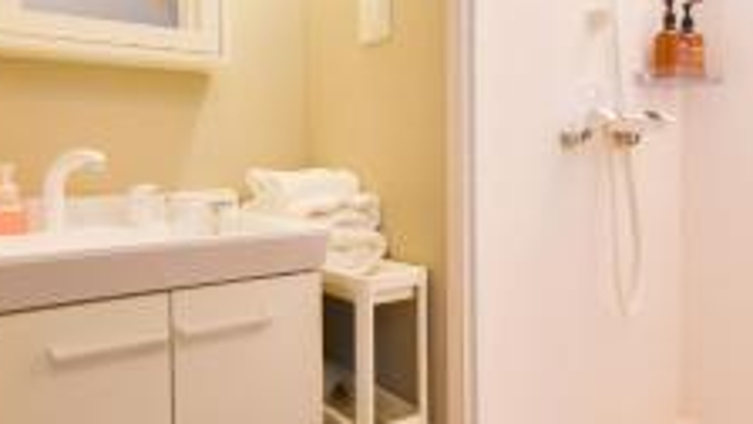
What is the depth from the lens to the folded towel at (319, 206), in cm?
129.0
